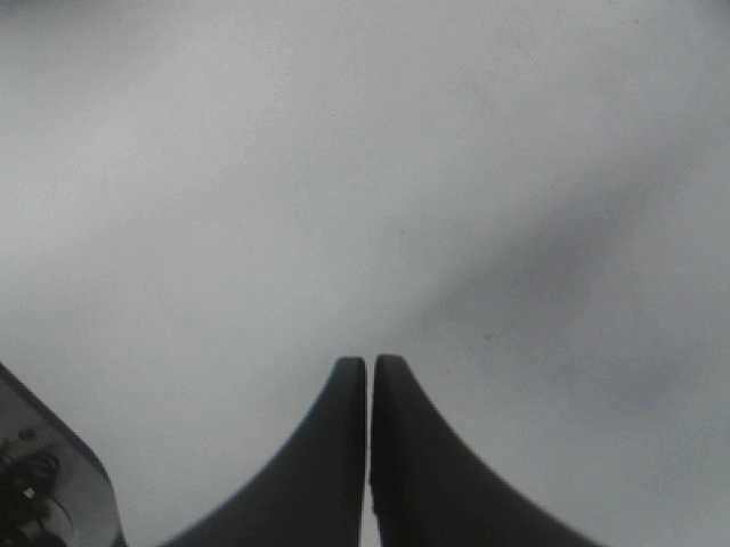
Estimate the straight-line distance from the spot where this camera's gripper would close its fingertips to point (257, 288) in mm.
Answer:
128

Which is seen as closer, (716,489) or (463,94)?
(463,94)

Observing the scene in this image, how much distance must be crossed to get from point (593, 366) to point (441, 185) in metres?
0.102

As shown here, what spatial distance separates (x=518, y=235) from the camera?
9.30 inches

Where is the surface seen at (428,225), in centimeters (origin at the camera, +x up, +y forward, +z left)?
(1.1, 23.5, -2.6)

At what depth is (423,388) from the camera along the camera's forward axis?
0.247 metres

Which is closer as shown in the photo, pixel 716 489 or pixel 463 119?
pixel 463 119

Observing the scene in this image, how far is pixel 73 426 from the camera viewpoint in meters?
0.249

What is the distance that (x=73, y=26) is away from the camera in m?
0.222

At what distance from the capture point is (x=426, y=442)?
84 millimetres

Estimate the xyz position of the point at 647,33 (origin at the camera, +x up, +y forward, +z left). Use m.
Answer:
(0.085, 0.224, -0.110)

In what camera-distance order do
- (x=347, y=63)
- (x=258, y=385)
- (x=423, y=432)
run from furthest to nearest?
(x=258, y=385)
(x=347, y=63)
(x=423, y=432)

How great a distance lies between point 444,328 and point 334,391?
0.486 ft

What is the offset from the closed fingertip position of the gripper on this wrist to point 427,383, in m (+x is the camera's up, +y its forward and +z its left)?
(-0.026, 0.126, -0.027)

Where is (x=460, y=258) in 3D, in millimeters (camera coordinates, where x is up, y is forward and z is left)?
(-3, 237, -40)

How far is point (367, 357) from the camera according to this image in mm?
244

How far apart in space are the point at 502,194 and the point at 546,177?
0.062ft

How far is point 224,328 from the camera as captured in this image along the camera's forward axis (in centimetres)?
24.2

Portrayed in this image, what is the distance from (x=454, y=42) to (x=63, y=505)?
0.829 feet

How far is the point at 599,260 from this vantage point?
23.9 cm

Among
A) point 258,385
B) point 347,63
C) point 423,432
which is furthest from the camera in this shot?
point 258,385

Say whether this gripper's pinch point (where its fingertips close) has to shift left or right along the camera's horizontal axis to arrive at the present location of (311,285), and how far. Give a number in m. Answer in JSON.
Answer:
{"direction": "left", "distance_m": 0.022}

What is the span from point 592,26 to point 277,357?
0.603ft

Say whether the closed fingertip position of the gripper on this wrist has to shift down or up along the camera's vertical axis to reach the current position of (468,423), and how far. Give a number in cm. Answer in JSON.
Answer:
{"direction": "down", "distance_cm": 4.4}

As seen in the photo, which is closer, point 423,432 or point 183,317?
point 423,432

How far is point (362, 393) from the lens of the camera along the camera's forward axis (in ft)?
0.328

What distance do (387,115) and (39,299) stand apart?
16.3cm
